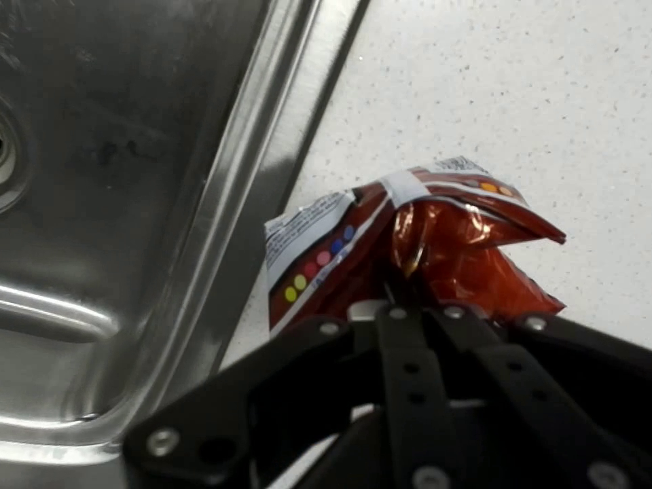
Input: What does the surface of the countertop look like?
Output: It is white with small scattered specks.
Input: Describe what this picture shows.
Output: A black gripper is at a crumpled reddish-brown packet on a pale counter beside a stainless steel sink.
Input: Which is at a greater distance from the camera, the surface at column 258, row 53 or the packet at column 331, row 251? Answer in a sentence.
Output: Depth comparison of the surface at column 258, row 53 and the packet at column 331, row 251: the farther is the surface at column 258, row 53.
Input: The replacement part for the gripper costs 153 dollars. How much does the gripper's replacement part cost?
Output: 153 dollars
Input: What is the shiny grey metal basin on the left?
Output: It is a stainless steel sink.
